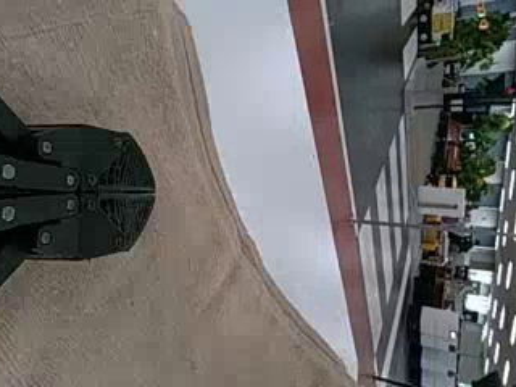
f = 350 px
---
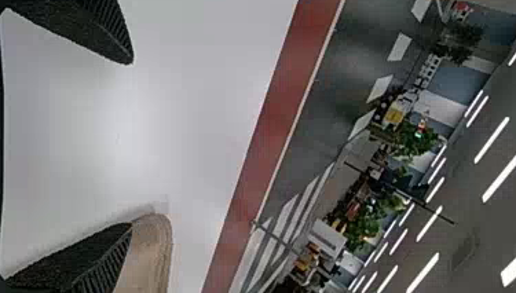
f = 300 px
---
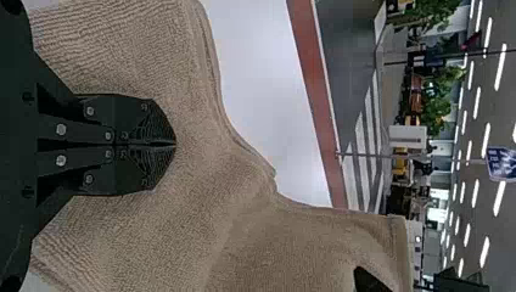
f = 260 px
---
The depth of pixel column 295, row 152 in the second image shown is 13 feet.
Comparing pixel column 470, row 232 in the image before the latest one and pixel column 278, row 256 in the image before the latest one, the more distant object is pixel column 278, row 256 in the image before the latest one.
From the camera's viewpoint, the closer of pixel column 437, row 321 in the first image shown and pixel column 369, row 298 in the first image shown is pixel column 369, row 298 in the first image shown.
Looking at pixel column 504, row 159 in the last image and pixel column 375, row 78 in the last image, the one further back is pixel column 375, row 78 in the last image.
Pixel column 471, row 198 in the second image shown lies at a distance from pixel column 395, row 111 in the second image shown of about 10 feet.
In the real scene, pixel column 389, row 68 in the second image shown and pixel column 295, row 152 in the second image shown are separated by 15 feet, point to point.
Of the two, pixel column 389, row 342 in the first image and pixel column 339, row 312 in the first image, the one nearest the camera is pixel column 339, row 312 in the first image.
